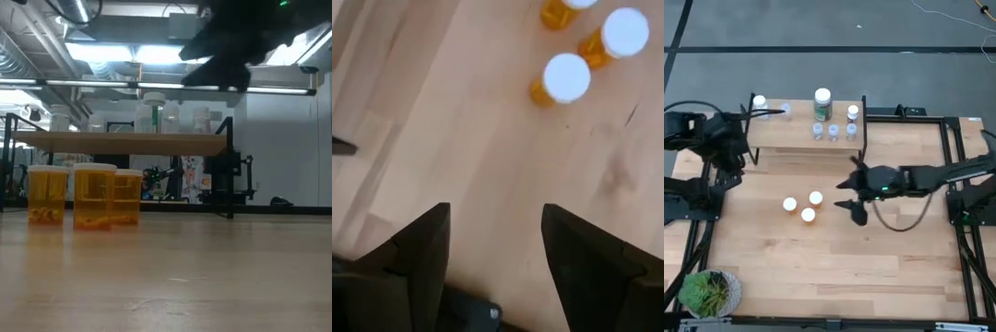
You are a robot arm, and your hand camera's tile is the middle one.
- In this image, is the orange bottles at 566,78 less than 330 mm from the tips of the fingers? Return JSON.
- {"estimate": true}
